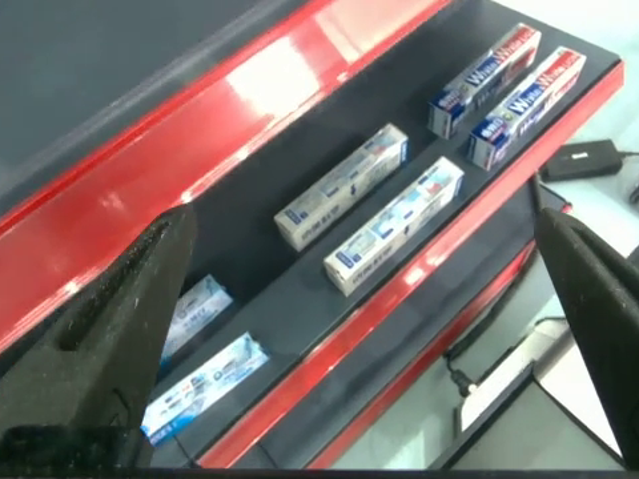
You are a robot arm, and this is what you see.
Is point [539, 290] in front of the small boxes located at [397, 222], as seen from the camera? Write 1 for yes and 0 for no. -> 0
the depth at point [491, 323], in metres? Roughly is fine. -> Approximately 1.04 metres
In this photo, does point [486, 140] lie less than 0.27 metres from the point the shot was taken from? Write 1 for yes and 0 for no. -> 0
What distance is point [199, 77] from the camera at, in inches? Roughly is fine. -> Approximately 8 inches
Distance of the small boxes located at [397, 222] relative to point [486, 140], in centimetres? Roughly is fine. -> Approximately 19 centimetres
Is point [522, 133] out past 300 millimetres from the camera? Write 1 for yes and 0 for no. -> 1
